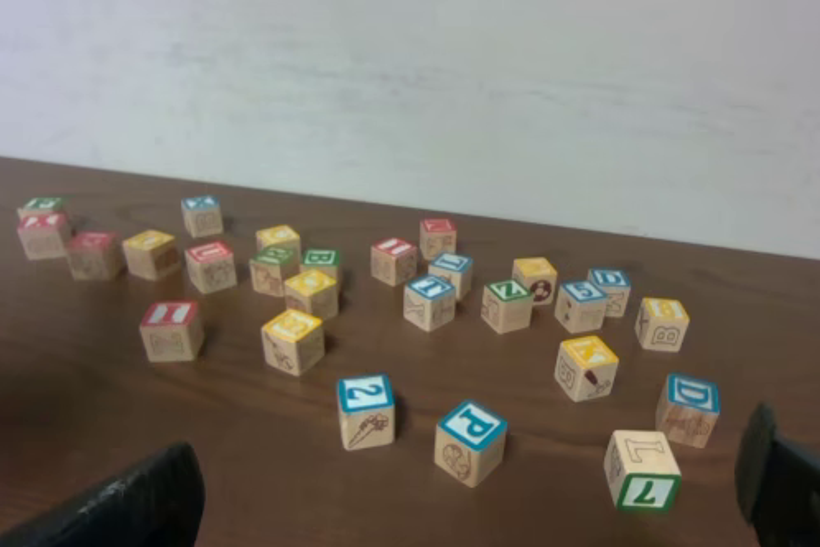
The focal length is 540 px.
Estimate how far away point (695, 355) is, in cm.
42.3
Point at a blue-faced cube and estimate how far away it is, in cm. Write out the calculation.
Position in the image: (689, 404)
Edges: (678, 442), (697, 379)
Size in pixels = sqrt((697 - 678)**2 + (442 - 379)**2) = 66 px
True size ~ 4.1 cm
Depth = focal length * true size / size in pixels = 540 * 4.1 / 66 = 33.5 cm
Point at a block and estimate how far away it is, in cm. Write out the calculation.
Position in the image: (473, 429)
Edges: (450, 472), (490, 412)
Size in pixels = sqrt((490 - 450)**2 + (472 - 412)**2) = 72 px
True size ~ 4.1 cm
Depth = focal length * true size / size in pixels = 540 * 4.1 / 72 = 30.8 cm
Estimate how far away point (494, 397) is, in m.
0.362
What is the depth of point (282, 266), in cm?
43.3
